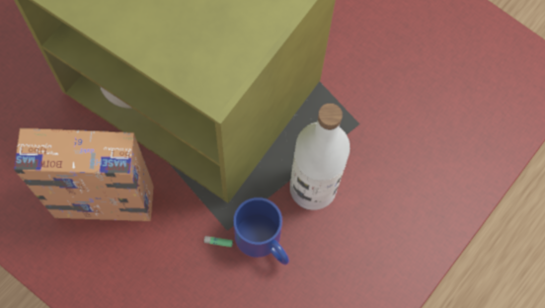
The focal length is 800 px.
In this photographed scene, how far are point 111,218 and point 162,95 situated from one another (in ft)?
0.77

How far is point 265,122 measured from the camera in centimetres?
118.7

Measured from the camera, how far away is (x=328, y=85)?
136.7 cm

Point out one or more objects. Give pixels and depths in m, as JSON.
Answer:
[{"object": "mug", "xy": [260, 228], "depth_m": 1.272}, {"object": "box", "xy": [86, 174], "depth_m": 1.067}, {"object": "bottle", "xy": [319, 160], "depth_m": 1.098}]

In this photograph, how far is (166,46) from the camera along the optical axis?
1.01 metres

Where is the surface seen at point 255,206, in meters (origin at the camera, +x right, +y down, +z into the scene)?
(-0.027, 0.082, 1.238)

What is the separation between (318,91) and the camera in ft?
4.47

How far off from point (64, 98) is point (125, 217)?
23.9cm

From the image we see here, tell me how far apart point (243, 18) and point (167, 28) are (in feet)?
0.32

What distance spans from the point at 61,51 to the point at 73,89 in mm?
163

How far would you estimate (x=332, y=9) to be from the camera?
3.756ft

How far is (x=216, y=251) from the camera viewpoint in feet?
4.14

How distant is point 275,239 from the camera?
47.36 inches

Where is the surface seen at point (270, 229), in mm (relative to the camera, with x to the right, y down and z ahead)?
(-4, 120, 1272)

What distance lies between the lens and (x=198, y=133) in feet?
3.76

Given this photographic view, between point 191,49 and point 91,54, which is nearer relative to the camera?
point 191,49
